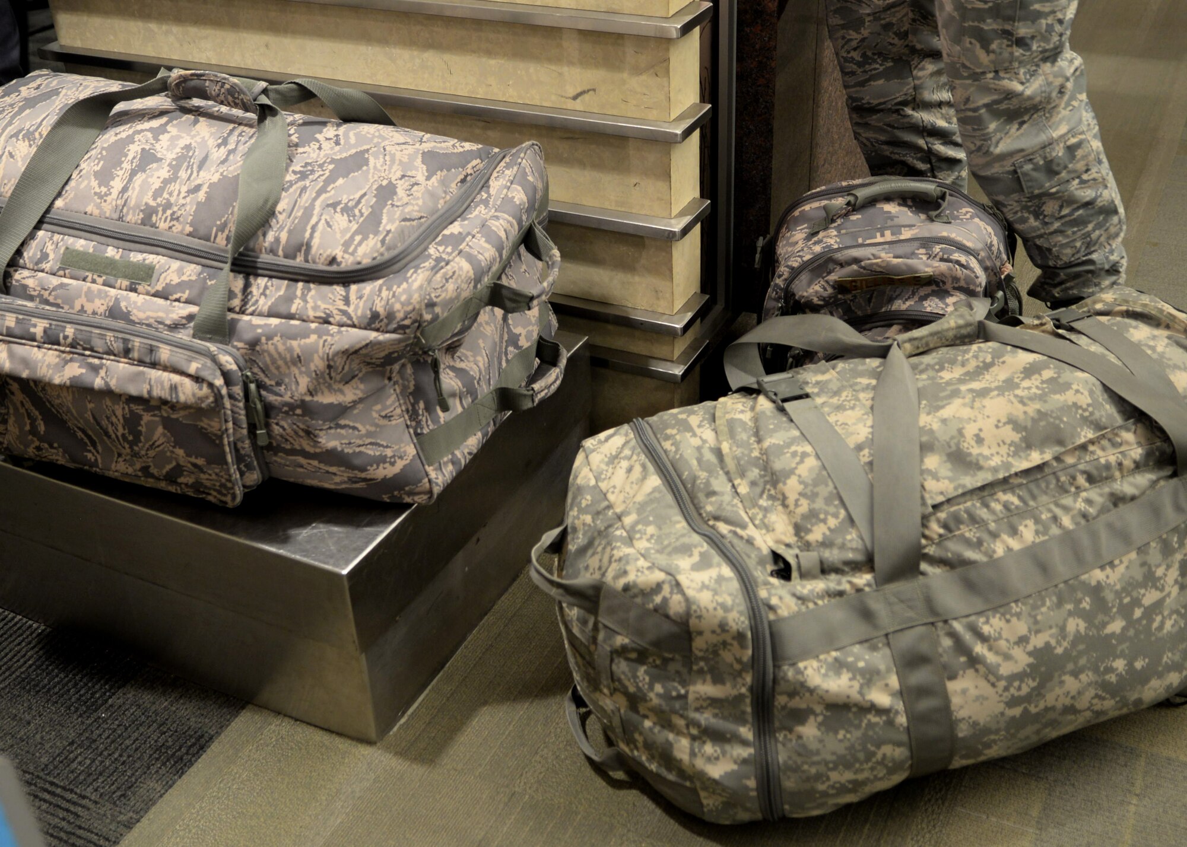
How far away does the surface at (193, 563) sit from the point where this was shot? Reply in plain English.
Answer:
Maybe 179 cm.
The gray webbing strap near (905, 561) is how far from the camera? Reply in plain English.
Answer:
Looks like 160 cm.
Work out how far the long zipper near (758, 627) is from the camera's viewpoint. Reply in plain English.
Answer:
Estimated at 158 cm.
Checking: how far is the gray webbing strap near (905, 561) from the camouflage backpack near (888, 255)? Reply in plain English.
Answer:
roughly 46 cm
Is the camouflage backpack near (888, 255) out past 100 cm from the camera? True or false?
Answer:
True
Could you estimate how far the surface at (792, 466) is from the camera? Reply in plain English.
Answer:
Maybe 164 cm.
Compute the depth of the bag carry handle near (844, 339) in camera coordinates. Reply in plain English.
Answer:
I'd estimate 179 cm.
